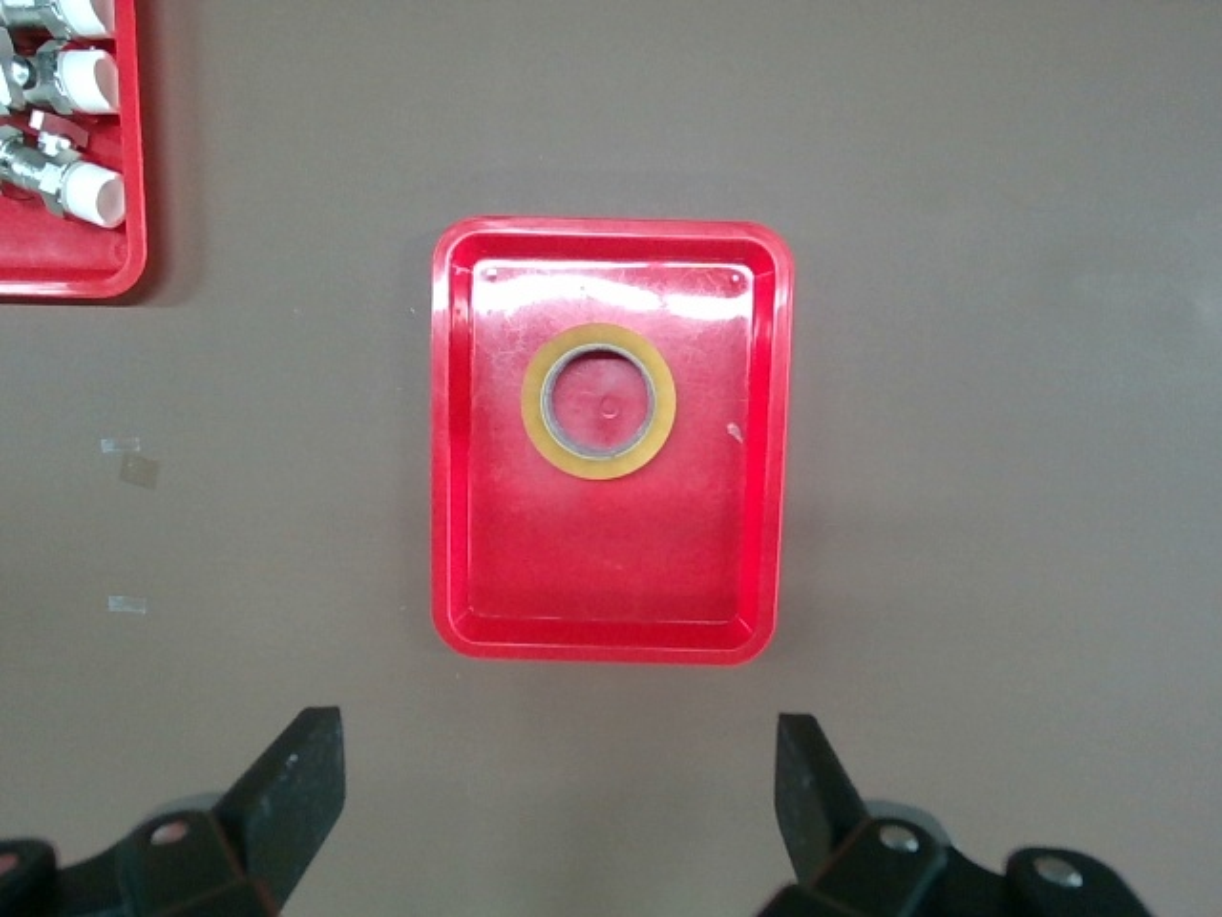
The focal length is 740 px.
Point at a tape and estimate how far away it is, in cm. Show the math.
Position in the image: (579, 459)
Endpoints: (598, 323), (598, 478)
Size in the image = 478 − 323 = 155 px
True size ≈ 11.2 cm
Depth = focal length × true size / size in the image = 740 × 11.2 / 155 = 53.5 cm
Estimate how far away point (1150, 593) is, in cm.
59.1
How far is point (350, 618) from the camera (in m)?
0.603
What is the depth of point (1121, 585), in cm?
59.1
